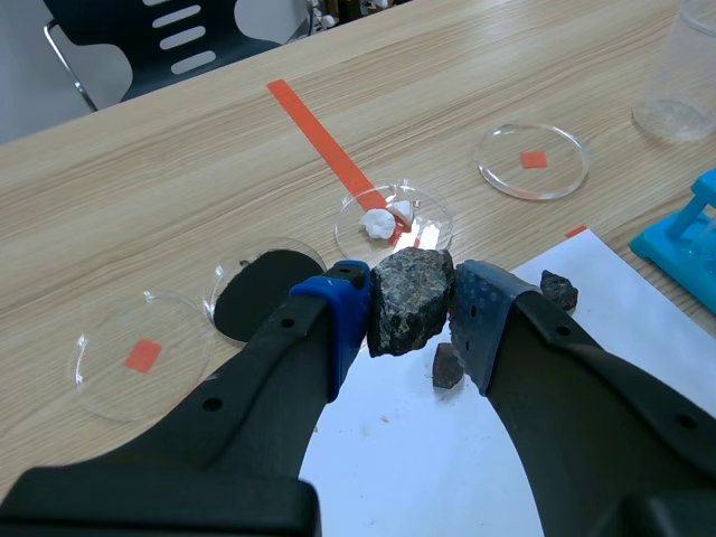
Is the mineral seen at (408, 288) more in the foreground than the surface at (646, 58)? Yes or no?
yes
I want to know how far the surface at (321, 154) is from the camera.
approx. 38.6 centimeters
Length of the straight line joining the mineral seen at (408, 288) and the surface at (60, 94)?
approx. 129.0 centimeters
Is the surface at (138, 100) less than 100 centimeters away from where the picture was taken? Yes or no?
yes
